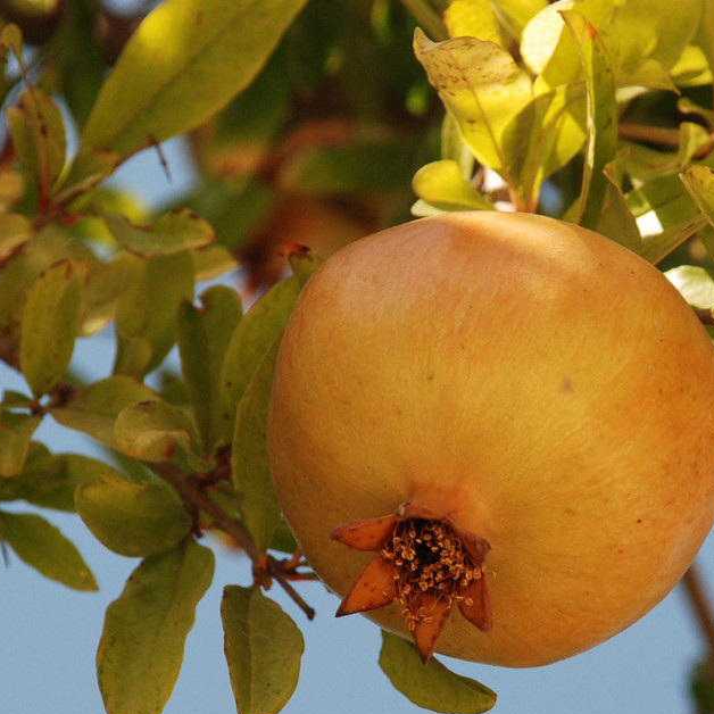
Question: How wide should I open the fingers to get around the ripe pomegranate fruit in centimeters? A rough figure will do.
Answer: From the image, the width of the ripe pomegranate fruit is estimated at 9 centimetres.

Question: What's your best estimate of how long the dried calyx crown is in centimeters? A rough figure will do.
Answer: Taking its longest dimension, the dried calyx crown measures about 3 centimetres.

